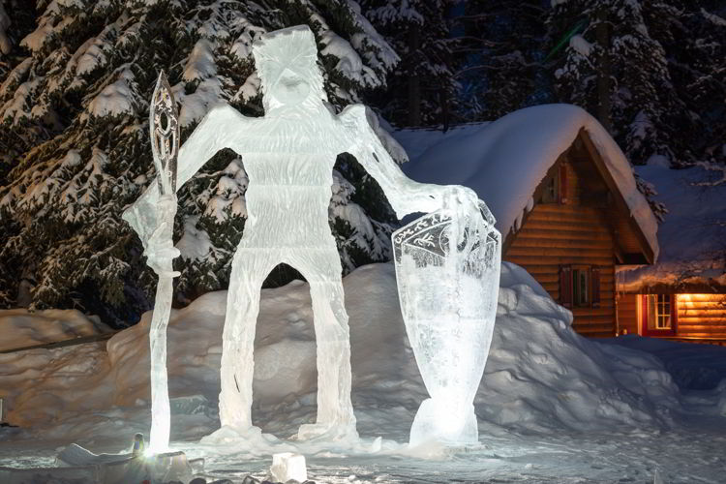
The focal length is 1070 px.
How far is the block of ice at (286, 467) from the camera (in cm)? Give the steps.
Edge pixels: (269, 467), (307, 467)
Actual size ≈ 20.7 cm
Size in pixels = 307 - 269 = 38 px
Depth = focal length · actual size / size in pixels = 1070 · 20.7 / 38 = 582.9 cm
